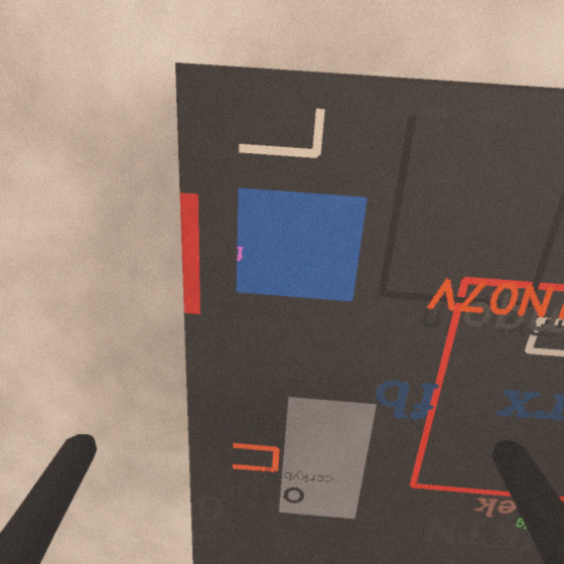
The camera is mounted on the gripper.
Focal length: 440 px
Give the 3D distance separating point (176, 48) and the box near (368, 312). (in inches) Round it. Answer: 5 inches
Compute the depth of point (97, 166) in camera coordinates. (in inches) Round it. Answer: 8 inches
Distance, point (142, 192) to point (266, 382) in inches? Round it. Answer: 5 inches
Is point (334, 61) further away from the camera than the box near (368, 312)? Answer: Yes
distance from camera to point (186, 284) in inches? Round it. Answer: 4 inches
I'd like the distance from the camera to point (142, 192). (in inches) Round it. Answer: 8 inches
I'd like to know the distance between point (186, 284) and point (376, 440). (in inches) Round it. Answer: 3 inches
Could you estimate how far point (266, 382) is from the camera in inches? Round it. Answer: 5 inches
